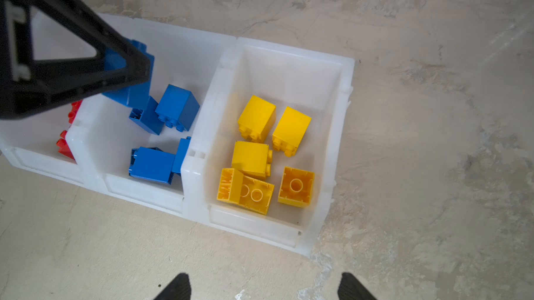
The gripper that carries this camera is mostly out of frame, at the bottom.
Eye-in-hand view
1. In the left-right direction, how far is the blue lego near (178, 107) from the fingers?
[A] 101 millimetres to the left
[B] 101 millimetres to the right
[A] 101 millimetres to the left
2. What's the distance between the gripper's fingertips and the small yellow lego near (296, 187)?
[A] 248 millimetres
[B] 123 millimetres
[B] 123 millimetres
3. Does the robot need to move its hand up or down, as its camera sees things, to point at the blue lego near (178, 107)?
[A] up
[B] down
[A] up
